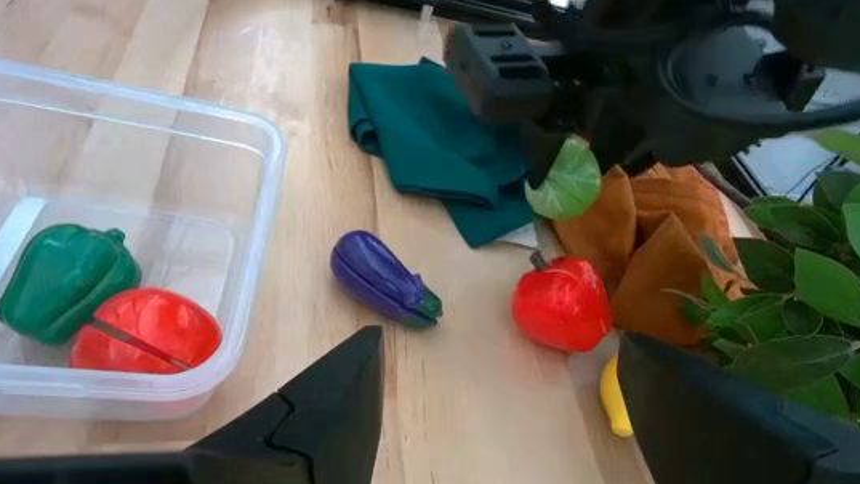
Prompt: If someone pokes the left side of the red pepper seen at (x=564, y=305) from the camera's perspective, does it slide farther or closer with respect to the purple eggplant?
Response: farther

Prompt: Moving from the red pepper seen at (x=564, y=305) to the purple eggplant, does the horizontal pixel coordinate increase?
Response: no

